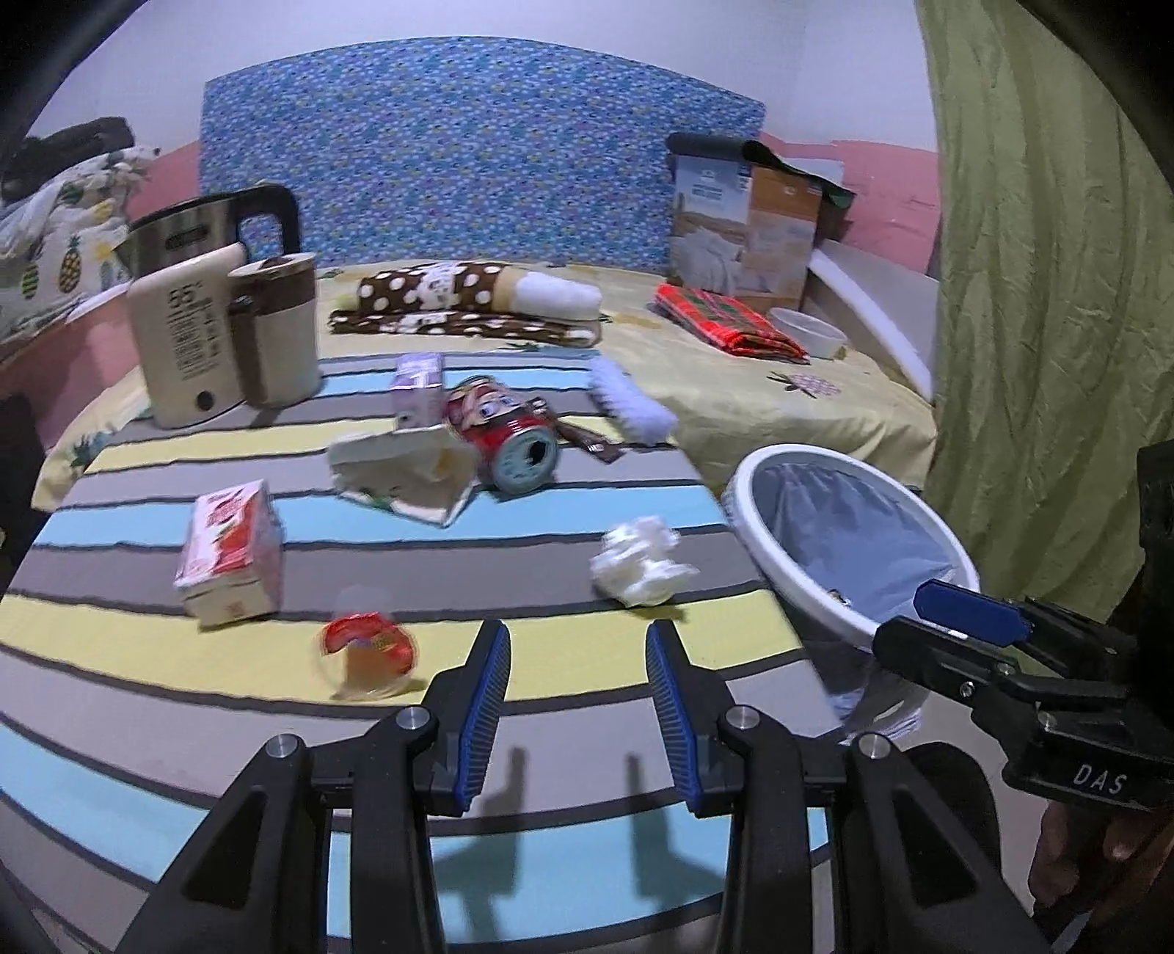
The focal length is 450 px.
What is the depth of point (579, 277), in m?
1.251
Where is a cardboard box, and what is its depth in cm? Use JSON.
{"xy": [230, 561], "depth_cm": 16.6}
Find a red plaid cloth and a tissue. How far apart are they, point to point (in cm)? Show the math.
Red plaid cloth: at (735, 329), depth ~ 84.4 cm
Tissue: at (633, 568), depth ~ 21.8 cm
Difference across the image ~ 50.2 cm
Depth difference = 84.4 - 21.8 = 62.6 cm
Straight-line distance = sqrt(difference across the image**2 + depth difference**2) = sqrt(50.2**2 + 62.6**2) = 80.2 cm
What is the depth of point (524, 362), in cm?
46.5
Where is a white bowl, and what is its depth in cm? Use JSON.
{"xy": [821, 339], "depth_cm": 101.7}
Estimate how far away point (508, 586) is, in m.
0.230
